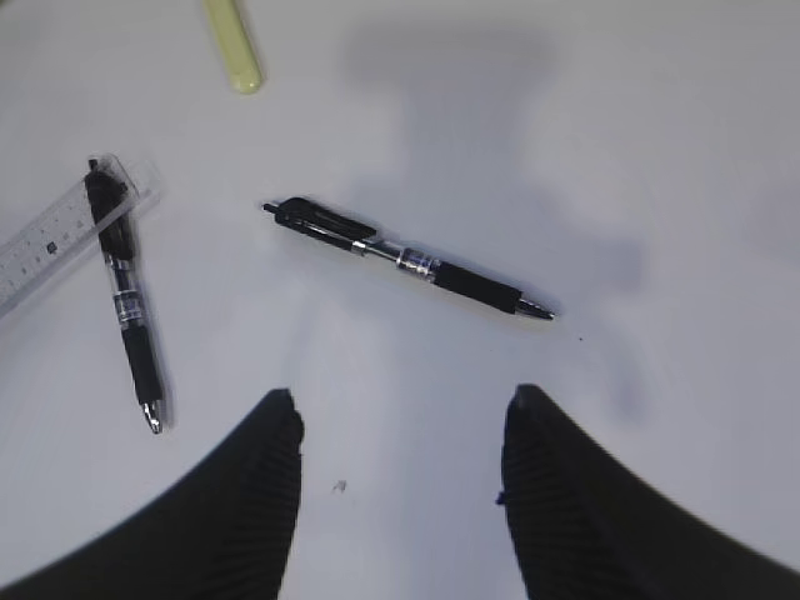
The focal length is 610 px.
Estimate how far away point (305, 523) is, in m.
0.291
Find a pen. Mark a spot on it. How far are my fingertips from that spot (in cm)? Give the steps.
Where the fingertips would meet: at (396, 406), depth ≈ 12.1 cm
Pen: at (301, 215), depth ≈ 29.4 cm
Ahead = object depth − fingertip depth = 29.4 − 12.1 = 17.3 cm
Right of the fingertips ≈ -4.7 cm
Down from the fingertips ≈ -5.5 cm
Total distance = √(ahead² + right² + down²) = √(17.3² + (-4.7)² + (-5.5)²) = 18.8 cm
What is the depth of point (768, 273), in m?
0.251
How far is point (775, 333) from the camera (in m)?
0.249
